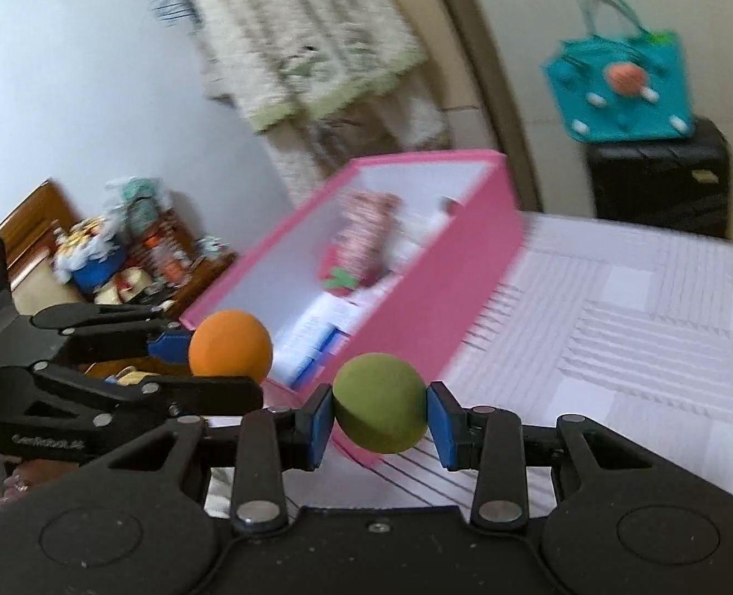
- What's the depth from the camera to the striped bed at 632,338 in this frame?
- It's roughly 26.5 centimeters from the lens.
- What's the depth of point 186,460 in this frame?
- It's roughly 7.7 centimeters from the lens.
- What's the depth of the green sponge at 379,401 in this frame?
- It's roughly 14.2 centimeters from the lens.
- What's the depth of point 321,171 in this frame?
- It's roughly 106.4 centimeters from the lens.
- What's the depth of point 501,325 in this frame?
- It's roughly 33.7 centimeters from the lens.
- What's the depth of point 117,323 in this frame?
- It's roughly 19.4 centimeters from the lens.
